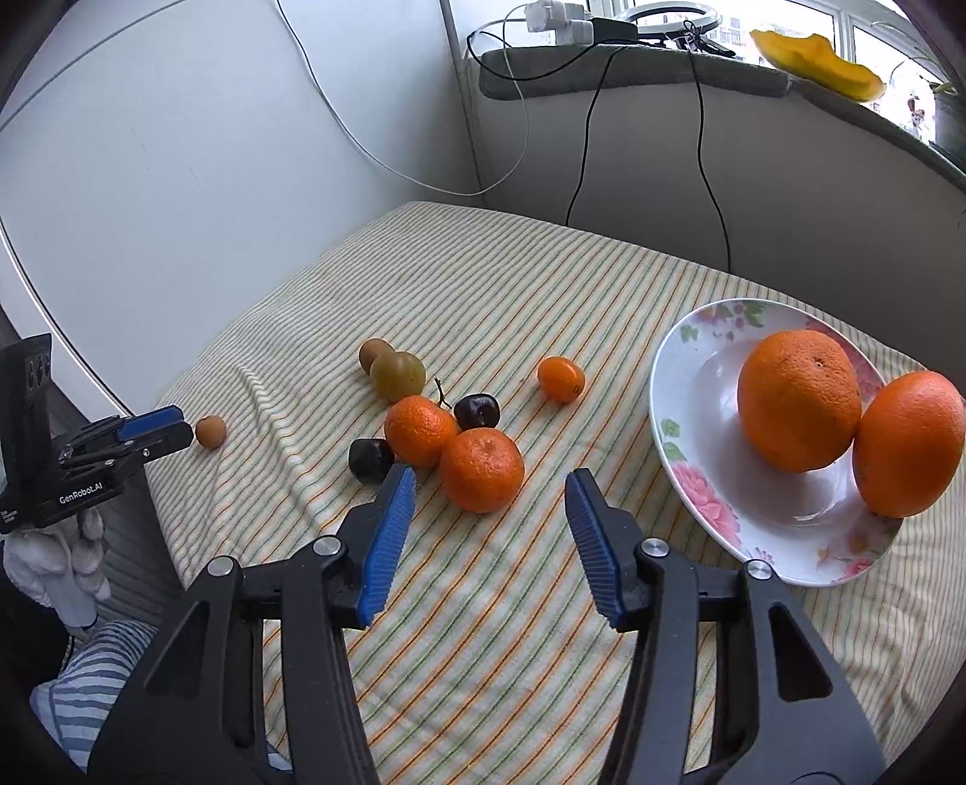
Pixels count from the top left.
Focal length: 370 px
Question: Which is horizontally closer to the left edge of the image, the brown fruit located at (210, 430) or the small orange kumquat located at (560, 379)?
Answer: The brown fruit.

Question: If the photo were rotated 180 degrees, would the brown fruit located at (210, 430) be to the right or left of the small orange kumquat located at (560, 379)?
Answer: Right.

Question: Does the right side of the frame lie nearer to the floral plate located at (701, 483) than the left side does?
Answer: Yes.

